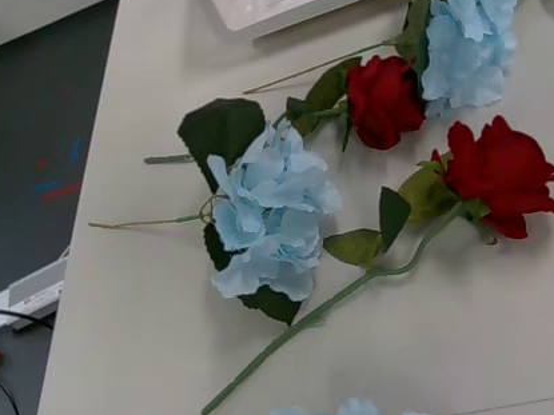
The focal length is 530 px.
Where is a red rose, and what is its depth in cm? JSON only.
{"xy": [382, 102], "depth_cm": 43.2}
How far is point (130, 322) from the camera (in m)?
0.474
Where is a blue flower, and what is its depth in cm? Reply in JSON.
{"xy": [275, 208], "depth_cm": 40.7}
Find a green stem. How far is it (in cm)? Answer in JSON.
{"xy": [455, 211], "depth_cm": 38.5}
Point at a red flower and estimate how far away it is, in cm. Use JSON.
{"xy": [510, 175], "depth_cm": 33.9}
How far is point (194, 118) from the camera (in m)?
0.464
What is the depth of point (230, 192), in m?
0.386
